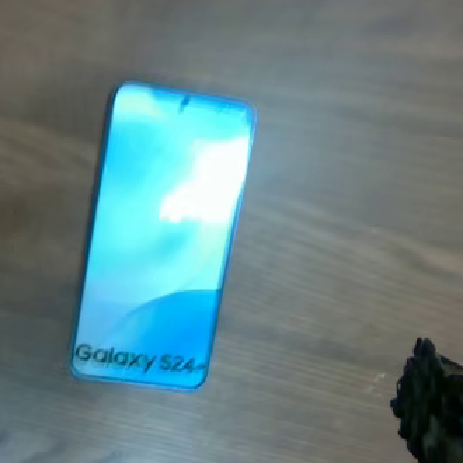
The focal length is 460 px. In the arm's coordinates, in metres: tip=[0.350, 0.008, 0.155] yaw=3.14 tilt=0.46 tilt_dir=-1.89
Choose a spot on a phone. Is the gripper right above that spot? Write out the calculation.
Phone: at (163, 232)
Spot straight below the gripper: (146, 268)
Error right in the image ≈ 0.009 m
Error up in the image ≈ 0.020 m
Image right, in the arm's axes = (cos(yaw), sin(yaw)) = (cos(3.14), sin(3.14)) = (-1.000, 0.002)
Image up, in the arm's axes = (-sin(yaw), cos(yaw)) = (-0.002, -1.000)
Move = error right * image right + error up * image up = 0.009 * (-1.000, 0.002) + 0.020 * (-0.002, -1.000) = (-0.009, -0.020) m
Target = tip + move = (0.350, 0.008) + (-0.009, -0.020) = (0.341, -0.012) m
Length of the move = sqrt((-0.009)^2 + (-0.020)^2) = 0.022 m
Lined up (within 0.02 m)? 0.022 >= 0.02, so no
